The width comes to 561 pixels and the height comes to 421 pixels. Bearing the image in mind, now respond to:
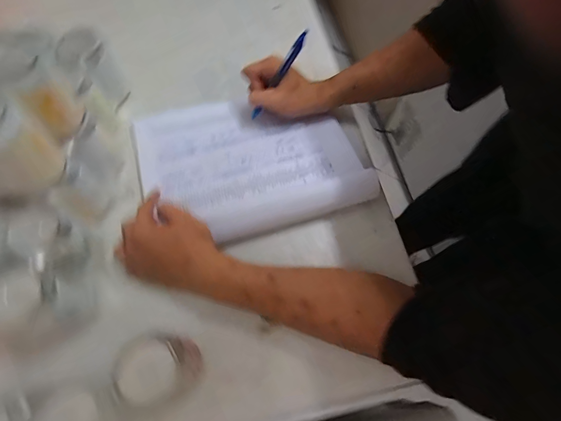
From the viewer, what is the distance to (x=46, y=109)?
0.32 metres

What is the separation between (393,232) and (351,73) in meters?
0.23

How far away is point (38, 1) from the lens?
73.1cm

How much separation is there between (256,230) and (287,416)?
21.1 cm

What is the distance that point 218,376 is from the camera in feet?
1.14

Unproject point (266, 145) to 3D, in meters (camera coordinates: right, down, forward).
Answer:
(-0.020, -0.094, 0.457)

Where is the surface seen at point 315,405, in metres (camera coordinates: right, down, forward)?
(0.038, 0.210, 0.341)

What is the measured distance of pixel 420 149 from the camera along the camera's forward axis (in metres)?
1.29

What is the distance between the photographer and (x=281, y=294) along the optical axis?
323mm

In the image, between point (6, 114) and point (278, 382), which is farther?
point (278, 382)

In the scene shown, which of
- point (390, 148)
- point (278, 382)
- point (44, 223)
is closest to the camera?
point (44, 223)

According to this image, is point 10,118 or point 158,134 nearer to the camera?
point 10,118

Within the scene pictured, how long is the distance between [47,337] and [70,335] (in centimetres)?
2.1

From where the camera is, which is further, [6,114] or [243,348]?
[243,348]

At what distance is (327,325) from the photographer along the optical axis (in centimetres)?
31.8

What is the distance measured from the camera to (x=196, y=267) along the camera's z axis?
33.2 cm

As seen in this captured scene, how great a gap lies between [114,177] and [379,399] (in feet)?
1.37

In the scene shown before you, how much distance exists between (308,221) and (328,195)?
4.5 centimetres

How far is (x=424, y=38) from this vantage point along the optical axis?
0.43m

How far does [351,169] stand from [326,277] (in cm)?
16.1

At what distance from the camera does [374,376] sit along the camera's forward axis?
1.156 ft

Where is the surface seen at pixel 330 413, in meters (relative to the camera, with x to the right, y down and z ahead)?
(0.054, 0.219, 0.340)

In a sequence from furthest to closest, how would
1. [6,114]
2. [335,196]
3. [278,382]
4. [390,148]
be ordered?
[390,148] > [335,196] > [278,382] > [6,114]
